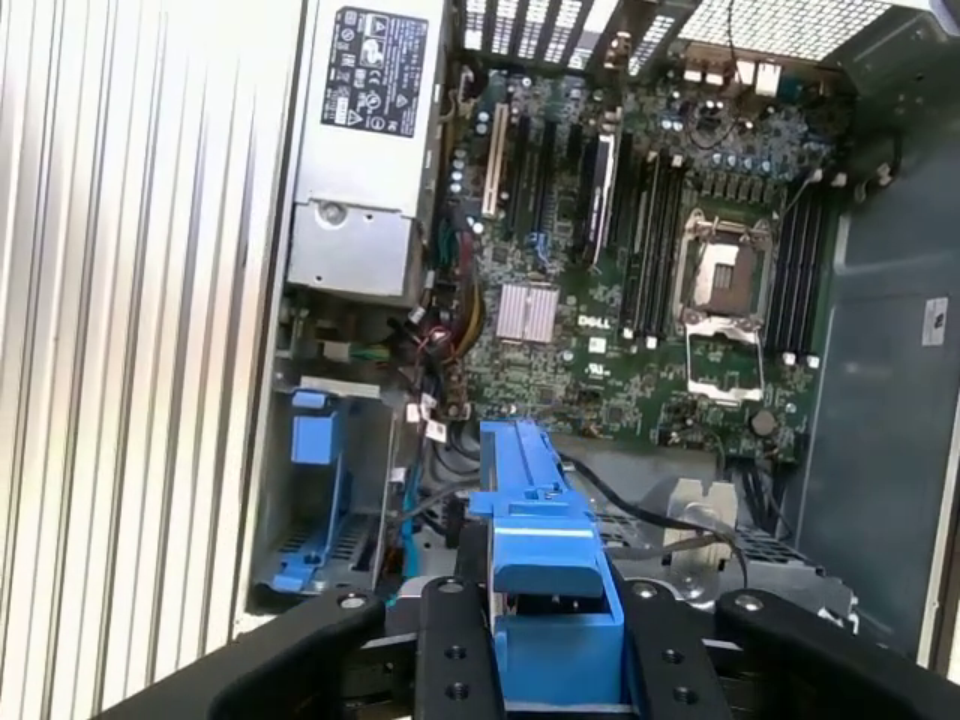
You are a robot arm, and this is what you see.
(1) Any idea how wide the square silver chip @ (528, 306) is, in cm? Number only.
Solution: 4.4
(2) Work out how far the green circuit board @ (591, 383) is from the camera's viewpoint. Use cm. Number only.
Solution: 48.3
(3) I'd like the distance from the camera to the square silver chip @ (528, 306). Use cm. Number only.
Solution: 47.1
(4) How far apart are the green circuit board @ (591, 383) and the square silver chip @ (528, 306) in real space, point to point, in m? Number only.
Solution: 0.081
